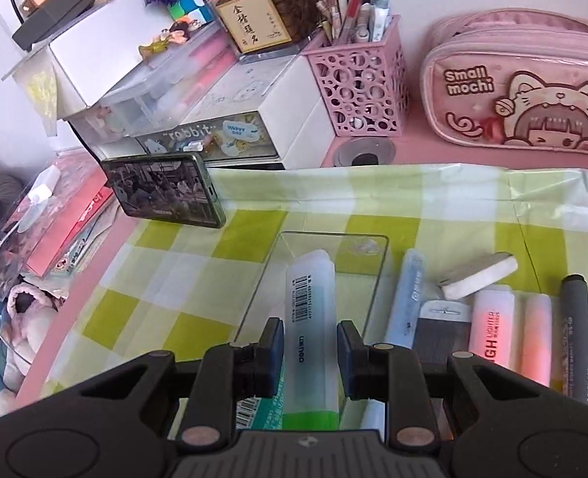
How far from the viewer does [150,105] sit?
10.34 inches

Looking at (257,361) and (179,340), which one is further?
(179,340)

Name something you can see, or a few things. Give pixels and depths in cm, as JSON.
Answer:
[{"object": "highlighter", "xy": [311, 325], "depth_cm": 13.7}, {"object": "white eraser", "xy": [479, 276], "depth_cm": 19.1}, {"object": "box", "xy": [378, 241], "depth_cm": 25.8}, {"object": "blue pen", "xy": [408, 295], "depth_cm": 21.1}]

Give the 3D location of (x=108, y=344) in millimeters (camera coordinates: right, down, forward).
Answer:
(-165, 93, 285)

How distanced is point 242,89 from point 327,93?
85mm

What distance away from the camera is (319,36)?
30.0cm

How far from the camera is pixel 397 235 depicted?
0.836 ft

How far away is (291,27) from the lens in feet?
0.895

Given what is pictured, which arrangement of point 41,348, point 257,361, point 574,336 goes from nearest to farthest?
point 257,361 → point 574,336 → point 41,348

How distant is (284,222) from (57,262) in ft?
1.472

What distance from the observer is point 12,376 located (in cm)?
54.5

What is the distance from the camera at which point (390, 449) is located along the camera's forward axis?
2.11 inches

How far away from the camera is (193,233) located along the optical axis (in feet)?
1.108

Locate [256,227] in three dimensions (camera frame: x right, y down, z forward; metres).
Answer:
(-0.032, -0.009, 0.312)

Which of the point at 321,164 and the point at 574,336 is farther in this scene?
the point at 321,164

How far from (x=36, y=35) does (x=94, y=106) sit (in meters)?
0.096

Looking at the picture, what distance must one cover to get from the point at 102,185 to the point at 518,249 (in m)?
0.636

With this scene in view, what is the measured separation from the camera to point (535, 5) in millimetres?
215
